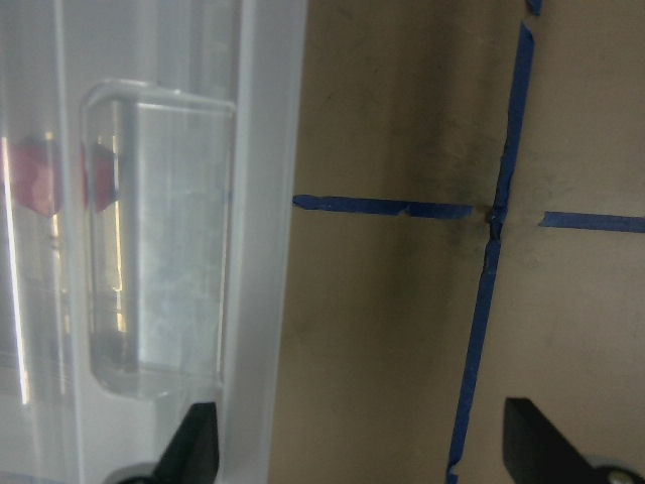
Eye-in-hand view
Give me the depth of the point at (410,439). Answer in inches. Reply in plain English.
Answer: The camera is separated from the point at (410,439) by 13.8 inches.
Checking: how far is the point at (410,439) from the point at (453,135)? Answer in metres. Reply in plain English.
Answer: Straight-line distance, the point at (410,439) to the point at (453,135): 0.224 metres.
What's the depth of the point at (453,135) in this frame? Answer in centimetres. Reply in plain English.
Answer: The point at (453,135) has a depth from the camera of 28.9 centimetres.
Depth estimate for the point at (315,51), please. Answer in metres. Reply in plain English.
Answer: The depth of the point at (315,51) is 0.278 metres.
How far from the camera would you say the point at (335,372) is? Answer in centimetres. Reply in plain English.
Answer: Along the camera's viewing axis, the point at (335,372) is 33.7 centimetres out.
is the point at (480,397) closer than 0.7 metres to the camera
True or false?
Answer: true
